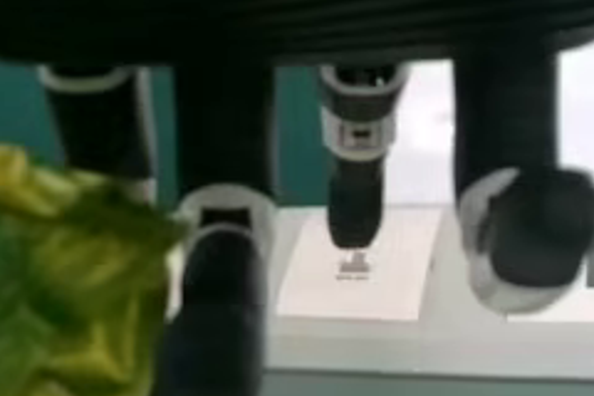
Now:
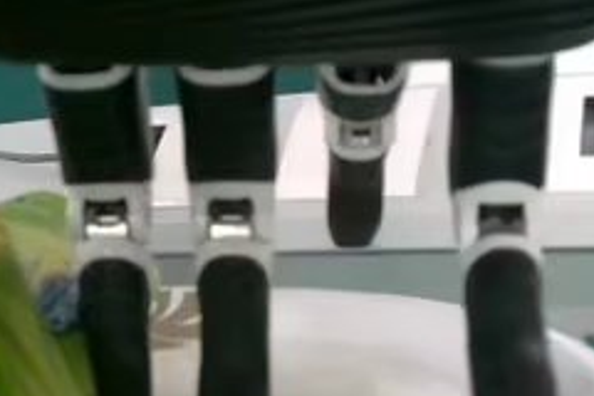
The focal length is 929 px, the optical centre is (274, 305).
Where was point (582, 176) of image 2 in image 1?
[587, 308]
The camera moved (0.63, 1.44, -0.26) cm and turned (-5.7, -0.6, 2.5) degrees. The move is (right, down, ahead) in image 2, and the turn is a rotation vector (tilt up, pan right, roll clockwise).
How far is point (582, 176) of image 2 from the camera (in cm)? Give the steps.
Match in image 1: (587, 308)
Lens distortion: too large to triangulate
Estimated depth ≈ 45.0 cm
